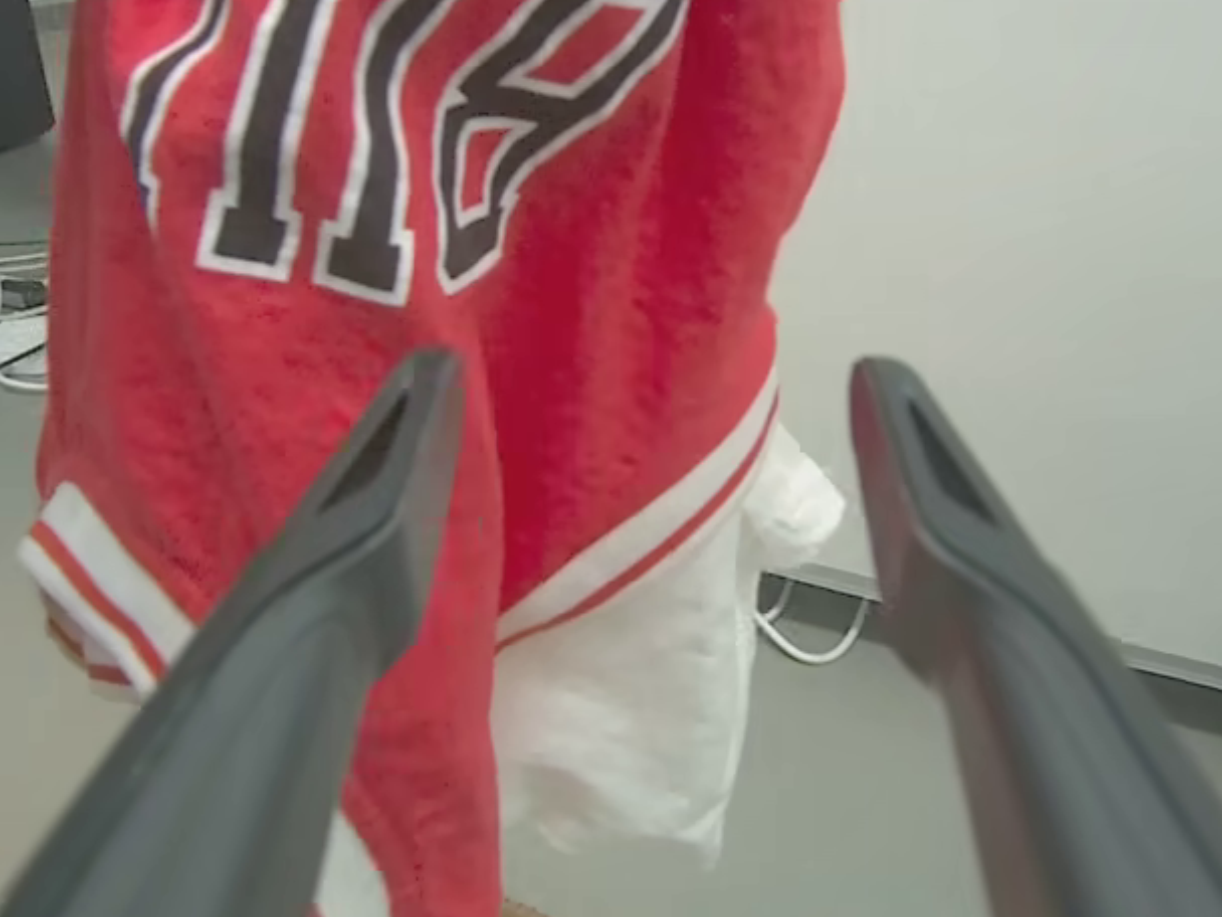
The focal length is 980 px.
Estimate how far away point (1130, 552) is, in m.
0.663
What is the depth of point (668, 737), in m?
0.212
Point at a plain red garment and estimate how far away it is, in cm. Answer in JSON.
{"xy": [453, 105], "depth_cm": 12.9}
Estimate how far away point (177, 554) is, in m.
0.140
